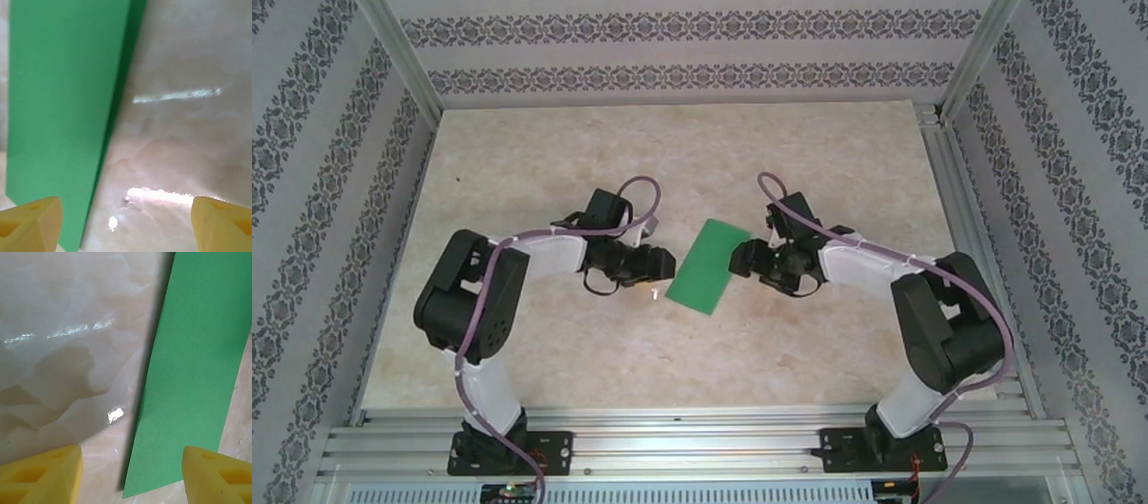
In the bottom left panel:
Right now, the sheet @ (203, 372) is 84 mm from the gripper tips.
